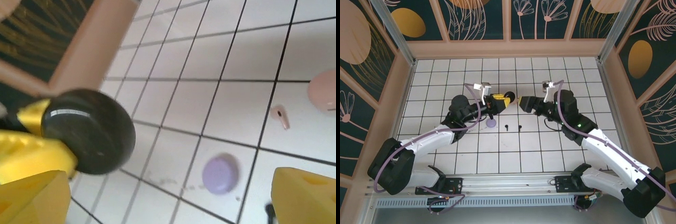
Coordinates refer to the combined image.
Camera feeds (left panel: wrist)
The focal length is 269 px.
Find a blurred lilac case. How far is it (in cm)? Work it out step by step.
Position in the image: (221, 174)
Endpoints: (202, 174), (239, 174)
Span in the image = 239 - 202 = 37 px
Real span ≈ 5.1 cm
Depth = focal length · real span / span in the image = 269 · 5.1 / 37 = 37.1 cm
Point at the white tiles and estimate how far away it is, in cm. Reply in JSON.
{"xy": [239, 61], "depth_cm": 44.9}
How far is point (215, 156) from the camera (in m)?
0.40
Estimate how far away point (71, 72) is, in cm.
77.0
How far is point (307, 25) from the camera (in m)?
0.39
